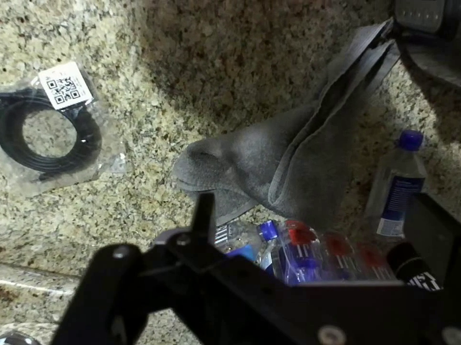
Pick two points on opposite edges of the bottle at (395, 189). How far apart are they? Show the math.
Actual size ≈ 17.9 cm
Opposite edges: (379, 240), (415, 131)
Apparent size = sqrt((415 - 379)^2 + (240 - 131)^2) = 115 px
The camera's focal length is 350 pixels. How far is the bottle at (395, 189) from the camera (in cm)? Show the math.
Depth = focal length * actual size / apparent size = 350 * 17.9 / 115 = 54.5 cm
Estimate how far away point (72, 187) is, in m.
0.56
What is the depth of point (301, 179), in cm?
46.3
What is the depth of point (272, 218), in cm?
60.2
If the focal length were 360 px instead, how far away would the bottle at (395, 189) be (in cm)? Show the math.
Depth = focal length * actual size / apparent size = 360 * 17.9 / 115 = 56.0 cm
